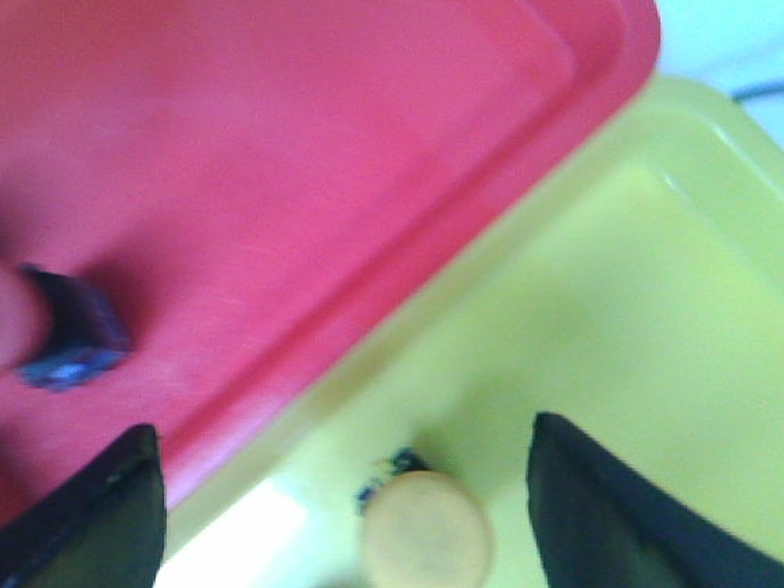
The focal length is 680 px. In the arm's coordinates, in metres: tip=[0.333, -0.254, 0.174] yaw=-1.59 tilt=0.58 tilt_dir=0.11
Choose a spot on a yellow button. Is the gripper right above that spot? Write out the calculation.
Yellow button: at (426, 528)
Where the gripper would land: (388, 451)
Error right in the image ~ 0.012 m
Error up in the image ~ -0.019 m
Image right, in the arm's axes = (cos(yaw), sin(yaw)) = (cos(-1.59), sin(-1.59)) = (-0.019, -1.000)
Image up, in the arm's axes = (-sin(yaw), cos(yaw)) = (1.000, -0.019)
Move = error right * image right + error up * image up = 0.012 * (-0.019, -1.000) + (-0.019) * (1.000, -0.019) = (-0.019, -0.012) m
Target = tip + move = (0.333, -0.254) + (-0.019, -0.012) = (0.314, -0.266) m
Length of the move = sqrt((-0.019)**2 + (-0.012)**2) = 0.022 m
Lined up (within 0.02 m)? 0.022 >= 0.02, so no
